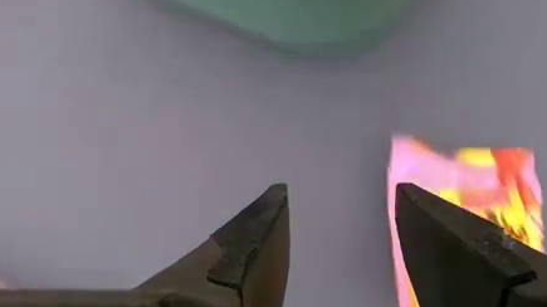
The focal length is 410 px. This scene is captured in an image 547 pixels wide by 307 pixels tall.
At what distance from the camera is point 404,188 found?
0.328 ft

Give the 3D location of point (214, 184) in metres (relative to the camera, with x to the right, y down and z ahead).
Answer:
(-0.027, 0.014, 0.191)

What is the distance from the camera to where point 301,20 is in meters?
0.162

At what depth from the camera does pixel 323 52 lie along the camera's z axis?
198mm

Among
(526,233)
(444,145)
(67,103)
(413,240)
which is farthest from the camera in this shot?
(67,103)

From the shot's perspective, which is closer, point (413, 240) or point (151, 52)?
point (413, 240)

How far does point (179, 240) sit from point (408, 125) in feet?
0.387

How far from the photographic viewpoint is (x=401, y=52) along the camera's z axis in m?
0.194

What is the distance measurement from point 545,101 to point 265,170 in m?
0.137

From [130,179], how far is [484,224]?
160 mm

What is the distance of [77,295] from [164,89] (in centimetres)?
17.4

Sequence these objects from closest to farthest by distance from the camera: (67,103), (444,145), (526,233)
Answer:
(526,233) → (444,145) → (67,103)

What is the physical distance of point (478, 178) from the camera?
0.165 metres

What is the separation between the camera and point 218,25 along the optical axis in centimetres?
20.6

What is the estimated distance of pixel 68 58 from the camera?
20.9cm

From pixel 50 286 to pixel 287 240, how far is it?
143 mm

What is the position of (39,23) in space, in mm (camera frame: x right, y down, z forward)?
(-120, -67, 214)

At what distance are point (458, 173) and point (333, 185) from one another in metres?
0.054

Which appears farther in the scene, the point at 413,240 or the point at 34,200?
the point at 34,200

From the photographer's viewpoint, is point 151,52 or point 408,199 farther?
point 151,52

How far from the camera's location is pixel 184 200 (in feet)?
0.627

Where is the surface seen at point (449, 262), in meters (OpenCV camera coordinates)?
(0.033, 0.020, 0.074)

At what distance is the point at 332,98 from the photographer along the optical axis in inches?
7.62
